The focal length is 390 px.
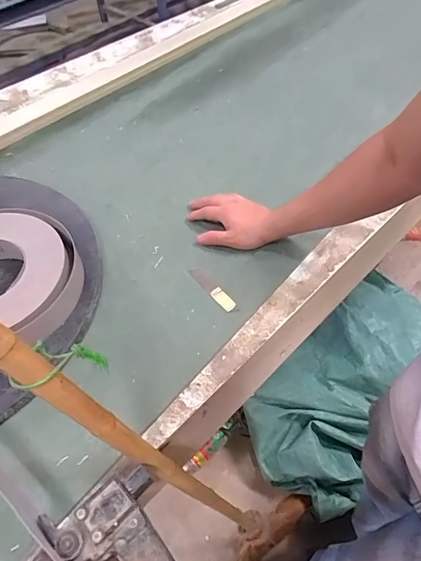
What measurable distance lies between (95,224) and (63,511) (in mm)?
417

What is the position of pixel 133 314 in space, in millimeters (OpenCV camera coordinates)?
(-110, 49, 564)

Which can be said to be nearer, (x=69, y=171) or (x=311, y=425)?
(x=69, y=171)

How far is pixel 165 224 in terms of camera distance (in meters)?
0.67

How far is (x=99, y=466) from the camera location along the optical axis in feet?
1.47

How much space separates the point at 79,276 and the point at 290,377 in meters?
0.76

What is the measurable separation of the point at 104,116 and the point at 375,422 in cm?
79.1

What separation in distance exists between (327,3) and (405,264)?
38.55 inches

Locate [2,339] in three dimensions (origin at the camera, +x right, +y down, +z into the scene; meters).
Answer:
(-0.127, 0.036, 0.241)

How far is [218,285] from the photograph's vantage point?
0.59 m

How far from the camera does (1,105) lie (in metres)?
0.91

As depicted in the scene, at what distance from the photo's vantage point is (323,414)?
104.0cm

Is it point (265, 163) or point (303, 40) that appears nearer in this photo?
point (265, 163)

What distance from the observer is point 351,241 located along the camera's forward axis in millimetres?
643

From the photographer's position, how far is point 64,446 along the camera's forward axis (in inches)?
18.33

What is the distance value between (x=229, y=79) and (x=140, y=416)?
31.27 inches

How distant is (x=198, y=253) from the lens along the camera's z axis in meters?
0.63

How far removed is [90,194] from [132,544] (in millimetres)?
538

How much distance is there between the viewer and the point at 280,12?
44.90 inches

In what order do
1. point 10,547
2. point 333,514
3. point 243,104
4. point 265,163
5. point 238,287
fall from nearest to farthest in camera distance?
point 10,547 → point 238,287 → point 265,163 → point 243,104 → point 333,514

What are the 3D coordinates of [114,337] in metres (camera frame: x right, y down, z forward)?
(-0.132, 0.078, 0.541)

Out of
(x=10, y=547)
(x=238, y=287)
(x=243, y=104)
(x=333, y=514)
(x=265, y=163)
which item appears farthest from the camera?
(x=333, y=514)

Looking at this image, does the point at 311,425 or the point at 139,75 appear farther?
the point at 311,425
